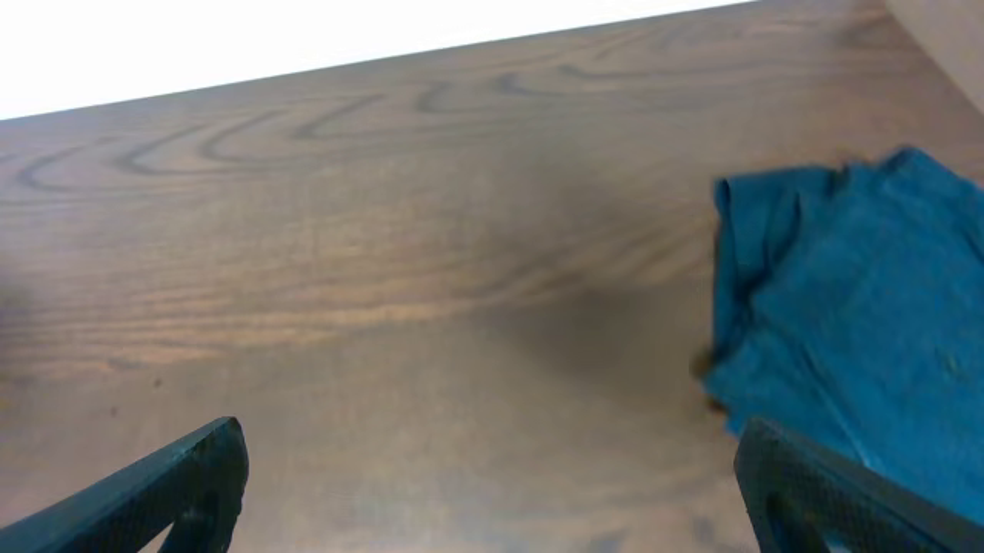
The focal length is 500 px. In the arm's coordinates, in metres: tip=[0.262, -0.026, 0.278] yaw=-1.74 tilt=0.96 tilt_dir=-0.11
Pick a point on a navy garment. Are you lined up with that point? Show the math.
Navy garment: at (849, 281)
Going straight down, the gripper lands at: (523, 533)
Offset right in the picture ≈ 0.248 m
Offset up in the picture ≈ 0.164 m
Picture right, in the arm's axes = (cos(yaw), sin(yaw)) = (cos(-1.74), sin(-1.74)) = (-0.168, -0.986)
Picture up, in the arm's axes = (-sin(yaw), cos(yaw)) = (0.986, -0.168)
Move = offset right · picture right + offset up · picture up = 0.248 · (-0.168, -0.986) + 0.164 · (0.986, -0.168) = (0.120, -0.272) m
Target = tip + move = (0.262, -0.026) + (0.120, -0.272) = (0.382, -0.298) m
Distance to move = √(0.120² + (-0.272)²) = 0.297 m
Lined up (within 0.02 m)? 0.297 ≥ 0.02, so no
